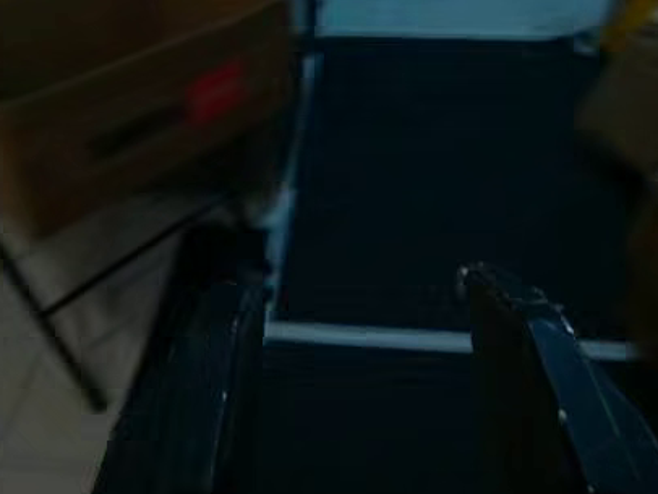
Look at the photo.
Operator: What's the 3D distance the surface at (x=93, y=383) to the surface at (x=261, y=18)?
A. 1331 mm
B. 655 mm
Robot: B
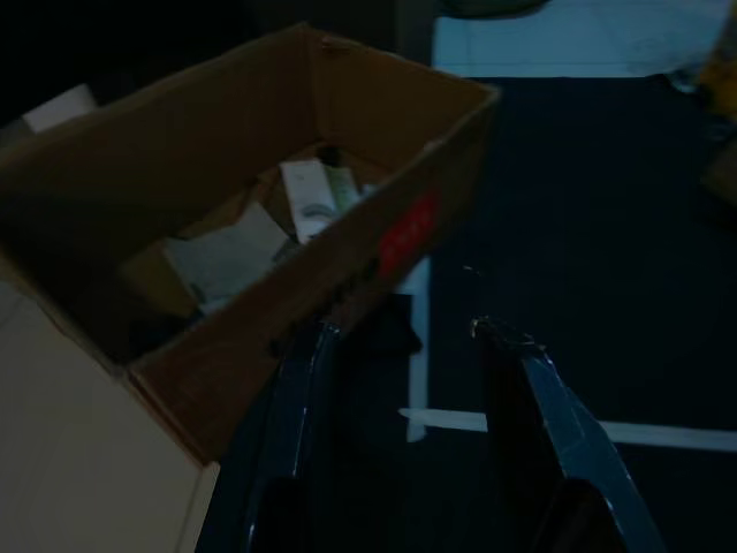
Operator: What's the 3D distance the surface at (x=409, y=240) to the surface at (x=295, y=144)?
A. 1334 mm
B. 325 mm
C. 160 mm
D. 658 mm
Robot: B
